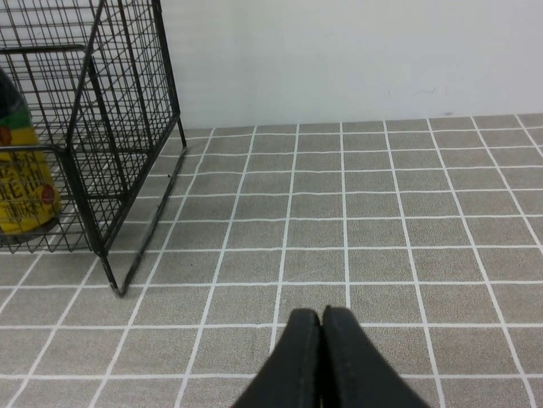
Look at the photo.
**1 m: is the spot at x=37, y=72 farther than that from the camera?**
No.

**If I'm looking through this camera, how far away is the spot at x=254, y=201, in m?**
About 0.465 m.

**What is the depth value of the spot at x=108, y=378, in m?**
About 0.312 m.

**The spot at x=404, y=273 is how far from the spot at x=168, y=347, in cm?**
About 17.0 cm.

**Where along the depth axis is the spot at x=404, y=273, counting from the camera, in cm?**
About 36.5 cm.

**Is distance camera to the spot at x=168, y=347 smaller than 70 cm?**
Yes.

